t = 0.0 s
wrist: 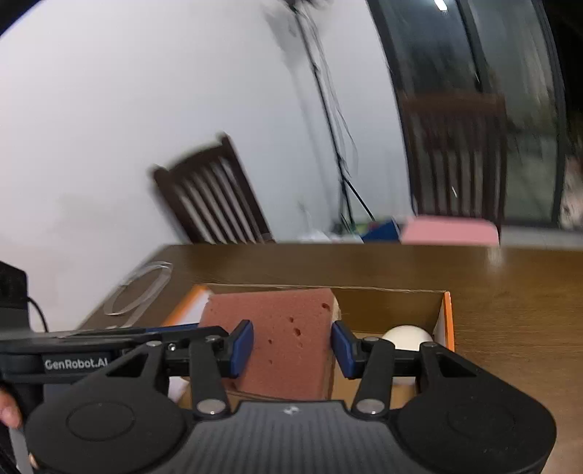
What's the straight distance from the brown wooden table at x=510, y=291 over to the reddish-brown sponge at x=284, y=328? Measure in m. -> 0.333m
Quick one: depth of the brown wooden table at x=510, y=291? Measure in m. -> 0.280m
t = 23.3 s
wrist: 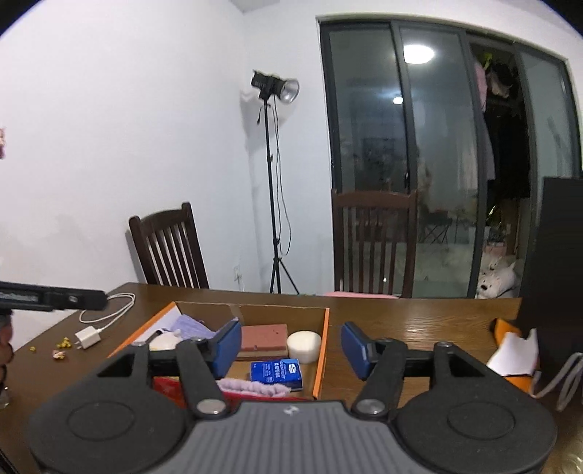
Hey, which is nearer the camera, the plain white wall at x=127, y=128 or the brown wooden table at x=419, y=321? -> the brown wooden table
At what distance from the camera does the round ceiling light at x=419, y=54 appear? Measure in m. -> 1.402m
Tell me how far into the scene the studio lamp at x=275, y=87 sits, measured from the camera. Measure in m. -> 1.428m
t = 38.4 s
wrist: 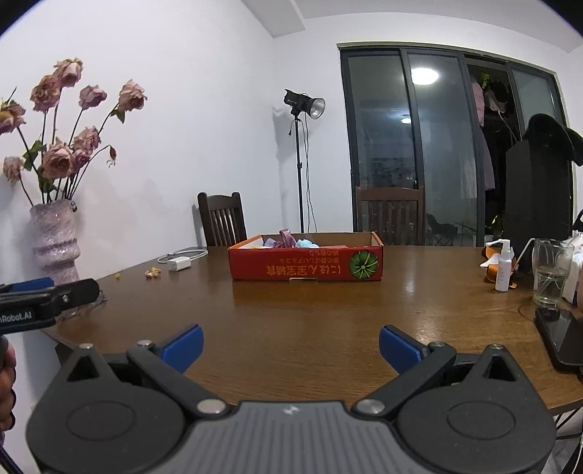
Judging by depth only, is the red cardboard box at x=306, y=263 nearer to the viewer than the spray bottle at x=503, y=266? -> no
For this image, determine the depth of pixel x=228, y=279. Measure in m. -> 0.608m
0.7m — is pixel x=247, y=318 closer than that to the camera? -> yes
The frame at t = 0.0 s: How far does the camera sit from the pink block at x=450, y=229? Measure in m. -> 0.844m
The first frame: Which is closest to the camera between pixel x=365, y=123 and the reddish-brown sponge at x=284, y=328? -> the reddish-brown sponge at x=284, y=328
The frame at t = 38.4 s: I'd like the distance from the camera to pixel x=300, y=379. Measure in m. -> 0.246m
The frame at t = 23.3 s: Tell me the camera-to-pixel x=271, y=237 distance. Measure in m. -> 2.031m
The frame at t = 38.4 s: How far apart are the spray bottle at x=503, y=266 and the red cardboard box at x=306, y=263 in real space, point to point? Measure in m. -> 0.390m
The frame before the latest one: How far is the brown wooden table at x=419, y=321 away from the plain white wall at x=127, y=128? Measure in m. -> 1.139m
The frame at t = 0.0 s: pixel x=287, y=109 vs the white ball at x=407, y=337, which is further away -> pixel x=287, y=109
